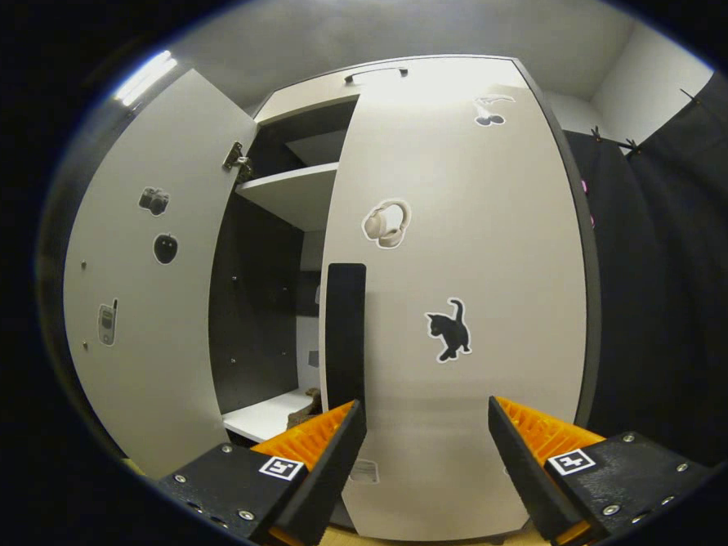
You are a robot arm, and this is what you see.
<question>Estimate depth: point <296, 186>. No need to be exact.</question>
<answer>Its depth is about 429 millimeters.</answer>
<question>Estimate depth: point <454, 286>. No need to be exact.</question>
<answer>Its depth is about 216 millimeters.</answer>
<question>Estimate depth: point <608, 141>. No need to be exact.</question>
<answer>Its depth is about 605 millimeters.</answer>
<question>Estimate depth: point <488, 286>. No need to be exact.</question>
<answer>Its depth is about 207 millimeters.</answer>
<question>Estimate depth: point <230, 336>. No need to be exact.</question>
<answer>Its depth is about 437 millimeters.</answer>
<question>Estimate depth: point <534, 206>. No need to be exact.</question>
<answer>Its depth is about 206 millimeters.</answer>
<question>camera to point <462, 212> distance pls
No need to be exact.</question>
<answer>It's roughly 228 millimeters from the lens.</answer>
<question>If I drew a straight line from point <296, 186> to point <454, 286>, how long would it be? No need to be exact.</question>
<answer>Around 346 millimeters.</answer>
